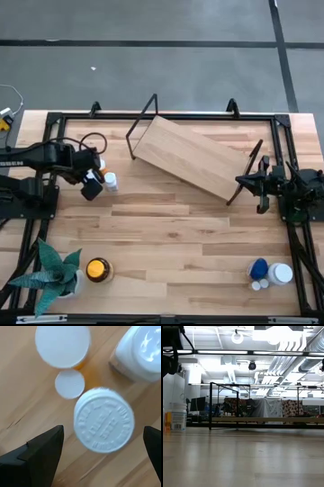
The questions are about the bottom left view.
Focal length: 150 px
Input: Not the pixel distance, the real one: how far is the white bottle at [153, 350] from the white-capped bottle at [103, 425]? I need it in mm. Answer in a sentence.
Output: The distance separating the white bottle at [153, 350] and the white-capped bottle at [103, 425] is roughly 68 mm.
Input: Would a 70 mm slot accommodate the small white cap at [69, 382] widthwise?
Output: Yes.
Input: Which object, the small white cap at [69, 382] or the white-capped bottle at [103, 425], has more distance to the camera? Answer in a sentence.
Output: Of the pair the small white cap at [69, 382] and the white-capped bottle at [103, 425], the one farther out is the small white cap.
